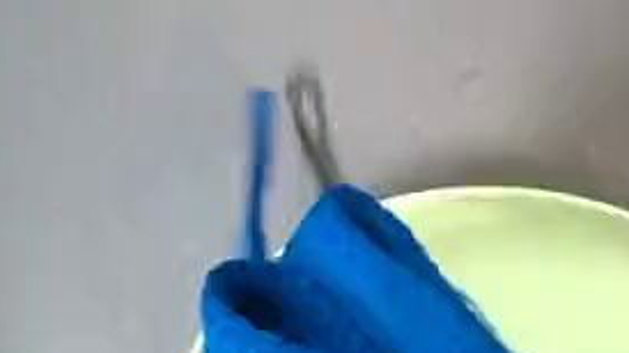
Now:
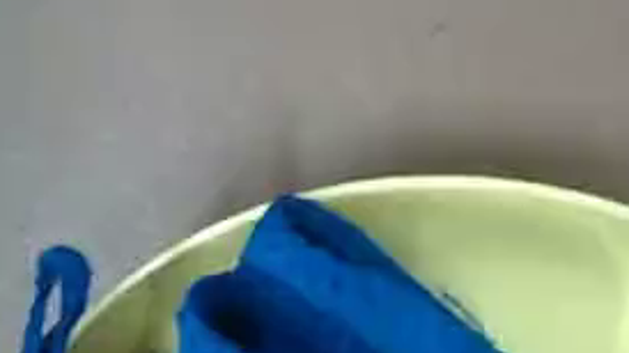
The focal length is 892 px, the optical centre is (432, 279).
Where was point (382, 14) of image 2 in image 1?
[422, 59]
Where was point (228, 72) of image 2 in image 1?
[312, 107]
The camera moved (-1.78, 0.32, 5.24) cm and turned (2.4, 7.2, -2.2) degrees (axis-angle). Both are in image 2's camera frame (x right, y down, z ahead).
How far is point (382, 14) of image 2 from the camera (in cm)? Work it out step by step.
In image 1: (422, 59)
Lens distortion: small
With the camera's turn undone = (422, 59) rotated by (-2.4, -7.2, 2.2) degrees = (318, 94)
Shift in y = 94 − 14 = 80 px
Pixels from centre = 94 − 279 = -185 px
Depth = (focal length × move down − pixels from centre × move ahead) ÷ shift = (892 × 0.32 − (-185) × 5.24) ÷ 80 = (285.44 − (-969.4)) ÷ 80 = 1254.84 ÷ 80 = 15.7 cm
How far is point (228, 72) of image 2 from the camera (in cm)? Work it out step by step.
In image 1: (312, 107)
Lens distortion: small
With the camera's turn undone = (312, 107) rotated by (-2.4, -7.2, 2.2) degrees = (203, 135)
Shift in y = 135 − 72 = 63 px
Pixels from centre = 135 − 279 = -144 px
Depth = (focal length × move down − pixels from centre × move ahead) ÷ shift = (892 × 0.32 − (-144) × 5.24) ÷ 63 = (285.44 − (-754.56)) ÷ 63 = 1040 ÷ 63 = 16.5 cm
